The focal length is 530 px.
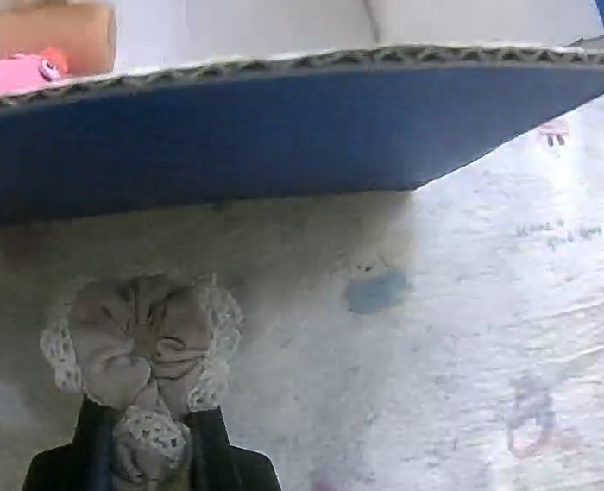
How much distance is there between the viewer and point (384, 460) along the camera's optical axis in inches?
5.65

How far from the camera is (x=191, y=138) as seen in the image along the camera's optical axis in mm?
69

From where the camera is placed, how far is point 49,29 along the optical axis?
14.7 centimetres

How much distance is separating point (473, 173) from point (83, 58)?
13.0 cm

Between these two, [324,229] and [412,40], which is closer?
[412,40]

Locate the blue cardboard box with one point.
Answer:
(70, 143)

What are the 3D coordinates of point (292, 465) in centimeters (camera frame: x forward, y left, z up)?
(14.2, 0.0, -6.2)

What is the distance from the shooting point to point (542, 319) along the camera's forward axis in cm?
15.6

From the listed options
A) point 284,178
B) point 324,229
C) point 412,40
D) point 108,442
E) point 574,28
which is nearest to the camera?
point 574,28

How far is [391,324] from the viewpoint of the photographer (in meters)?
0.15

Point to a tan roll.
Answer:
(44,40)

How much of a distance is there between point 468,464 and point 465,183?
86 mm

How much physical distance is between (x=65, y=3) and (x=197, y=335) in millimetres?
117

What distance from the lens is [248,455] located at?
0.10 m

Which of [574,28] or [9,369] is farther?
[9,369]

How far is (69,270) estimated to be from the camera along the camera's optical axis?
15.4 centimetres

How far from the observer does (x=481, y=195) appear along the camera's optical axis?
6.56 inches

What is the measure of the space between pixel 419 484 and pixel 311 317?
59 millimetres

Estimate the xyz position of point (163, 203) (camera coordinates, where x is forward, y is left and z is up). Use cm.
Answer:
(14.7, 3.9, 1.2)
